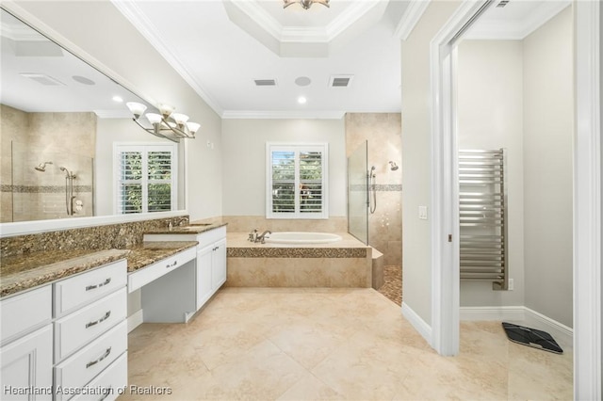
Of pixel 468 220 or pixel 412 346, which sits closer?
pixel 412 346

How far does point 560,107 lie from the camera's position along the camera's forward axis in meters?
2.14

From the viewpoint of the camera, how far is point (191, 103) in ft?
11.3

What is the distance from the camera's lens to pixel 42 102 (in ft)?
4.85

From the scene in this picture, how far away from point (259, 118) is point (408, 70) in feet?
10.1

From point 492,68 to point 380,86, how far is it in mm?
1472

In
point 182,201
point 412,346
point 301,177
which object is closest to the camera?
point 412,346

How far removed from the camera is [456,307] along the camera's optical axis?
1858 millimetres

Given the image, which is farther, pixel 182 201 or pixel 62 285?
pixel 182 201

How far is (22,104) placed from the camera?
1.35 meters

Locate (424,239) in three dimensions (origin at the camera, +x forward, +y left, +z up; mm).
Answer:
(2068, -1035, -329)

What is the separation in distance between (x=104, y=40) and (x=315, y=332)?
2.95m

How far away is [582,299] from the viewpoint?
3.15ft

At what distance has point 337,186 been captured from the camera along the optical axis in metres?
4.83

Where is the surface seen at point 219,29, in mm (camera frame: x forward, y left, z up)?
(2398, 804, 1668)

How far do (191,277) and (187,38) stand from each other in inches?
95.5

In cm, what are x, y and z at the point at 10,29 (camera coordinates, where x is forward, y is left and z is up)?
(130, 153, 90)

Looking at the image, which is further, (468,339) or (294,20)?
(294,20)

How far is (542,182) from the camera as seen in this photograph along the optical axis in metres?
2.26

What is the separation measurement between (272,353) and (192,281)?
1046 mm

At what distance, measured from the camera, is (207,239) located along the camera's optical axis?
271 cm

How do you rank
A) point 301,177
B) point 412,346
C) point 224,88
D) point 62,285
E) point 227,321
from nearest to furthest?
point 62,285 → point 412,346 → point 227,321 → point 224,88 → point 301,177

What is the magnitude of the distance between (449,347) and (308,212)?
10.5 ft
